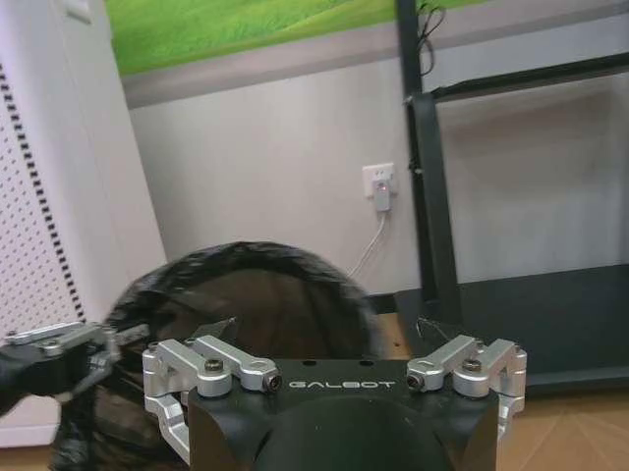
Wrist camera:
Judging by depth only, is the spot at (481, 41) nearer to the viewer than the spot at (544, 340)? No.
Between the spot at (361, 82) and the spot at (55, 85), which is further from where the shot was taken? spot at (361, 82)
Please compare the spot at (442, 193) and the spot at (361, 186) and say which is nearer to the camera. spot at (442, 193)
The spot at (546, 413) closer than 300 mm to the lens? No.
